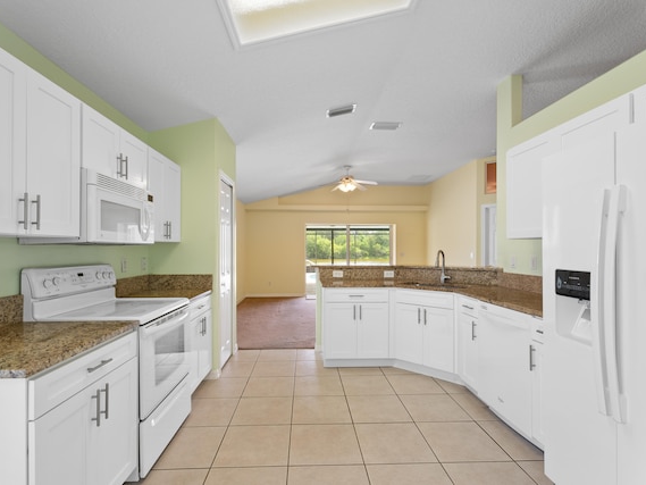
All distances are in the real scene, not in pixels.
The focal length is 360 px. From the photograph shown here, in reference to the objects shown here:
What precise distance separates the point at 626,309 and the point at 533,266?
1.96 meters

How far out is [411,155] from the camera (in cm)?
652

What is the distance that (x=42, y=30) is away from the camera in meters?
1.93

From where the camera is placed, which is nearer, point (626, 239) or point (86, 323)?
point (626, 239)

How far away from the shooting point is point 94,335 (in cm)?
161

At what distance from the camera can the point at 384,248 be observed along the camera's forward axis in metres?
9.94

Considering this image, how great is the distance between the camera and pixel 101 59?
2.27m

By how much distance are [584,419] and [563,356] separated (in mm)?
267

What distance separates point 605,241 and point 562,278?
0.33m

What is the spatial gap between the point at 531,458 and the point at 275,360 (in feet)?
8.54

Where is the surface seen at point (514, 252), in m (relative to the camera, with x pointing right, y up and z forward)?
(1.81, -0.10, 3.42)

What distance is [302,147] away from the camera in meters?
5.22

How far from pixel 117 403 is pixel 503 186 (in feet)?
11.8

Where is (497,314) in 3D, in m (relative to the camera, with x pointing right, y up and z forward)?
(1.27, -0.52, 2.64)

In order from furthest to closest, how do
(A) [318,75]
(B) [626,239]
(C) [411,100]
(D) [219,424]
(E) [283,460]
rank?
(C) [411,100]
(A) [318,75]
(D) [219,424]
(E) [283,460]
(B) [626,239]

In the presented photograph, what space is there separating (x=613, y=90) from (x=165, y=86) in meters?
3.13

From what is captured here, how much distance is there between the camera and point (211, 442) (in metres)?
2.37

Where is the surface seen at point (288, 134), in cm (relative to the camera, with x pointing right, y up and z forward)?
(-43, 136, 451)

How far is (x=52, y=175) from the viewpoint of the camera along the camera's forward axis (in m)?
1.78

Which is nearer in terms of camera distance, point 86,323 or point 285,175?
point 86,323

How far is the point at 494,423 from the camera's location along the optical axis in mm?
2663

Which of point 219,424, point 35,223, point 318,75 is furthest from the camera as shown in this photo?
point 318,75

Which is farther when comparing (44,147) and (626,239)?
(44,147)
